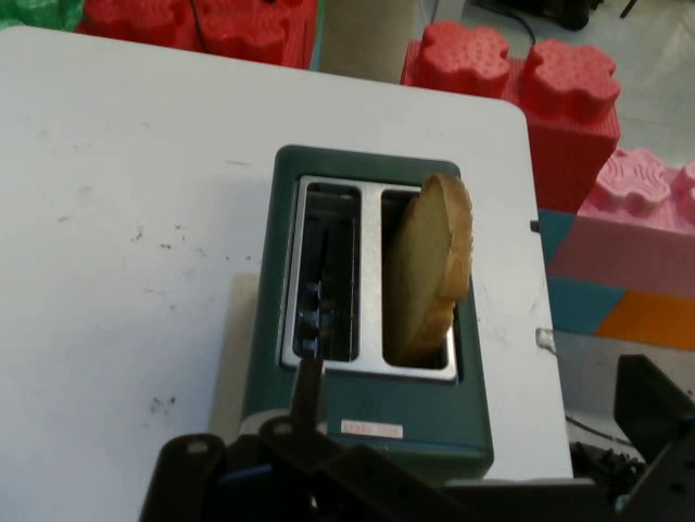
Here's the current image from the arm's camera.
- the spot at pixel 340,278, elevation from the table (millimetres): 72
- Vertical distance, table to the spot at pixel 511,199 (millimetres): 0
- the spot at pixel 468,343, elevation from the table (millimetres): 158
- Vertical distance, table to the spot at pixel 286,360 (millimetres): 160
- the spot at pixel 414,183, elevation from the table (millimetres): 160
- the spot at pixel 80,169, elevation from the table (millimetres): 0
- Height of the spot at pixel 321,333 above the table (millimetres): 68
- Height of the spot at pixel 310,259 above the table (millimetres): 81
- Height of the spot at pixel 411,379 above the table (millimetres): 160
